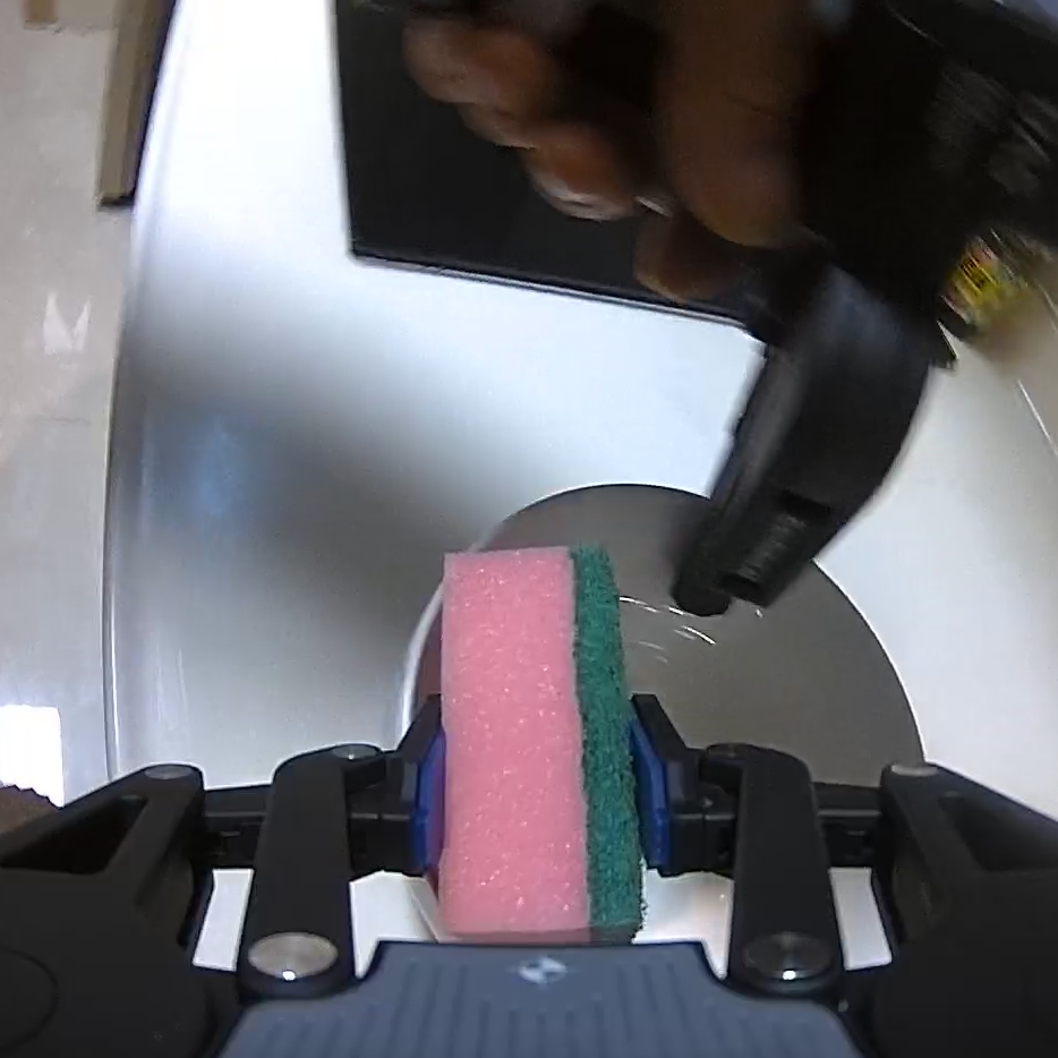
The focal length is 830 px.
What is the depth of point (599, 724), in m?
0.12
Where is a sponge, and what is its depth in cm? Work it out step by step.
Position in the image: (532, 743)
Edge pixels: (445, 744), (632, 744)
Size in the image = 632 - 445 = 187 px
Actual size: about 2.7 cm
Distance from the camera = focal length * actual size / size in the image = 830 * 2.7 / 187 = 12.0 cm
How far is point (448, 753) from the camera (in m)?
0.12
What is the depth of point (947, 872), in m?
0.07
